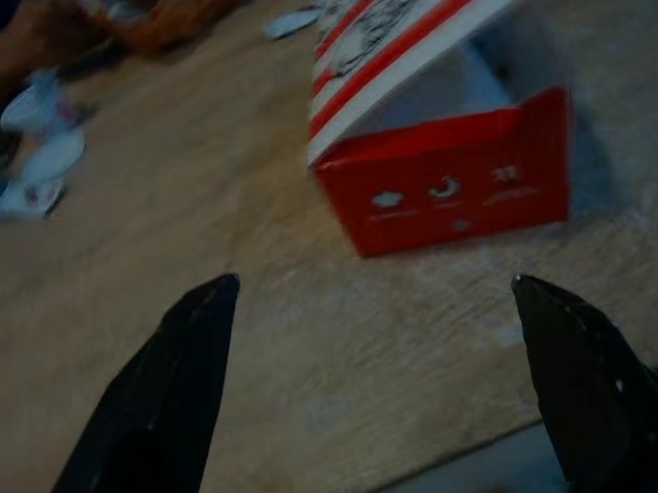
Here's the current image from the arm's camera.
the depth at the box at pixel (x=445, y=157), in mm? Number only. 193
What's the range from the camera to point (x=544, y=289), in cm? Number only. 9.7
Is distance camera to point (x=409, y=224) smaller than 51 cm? Yes
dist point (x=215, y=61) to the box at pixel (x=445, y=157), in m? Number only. 0.362
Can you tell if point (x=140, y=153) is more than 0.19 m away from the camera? Yes
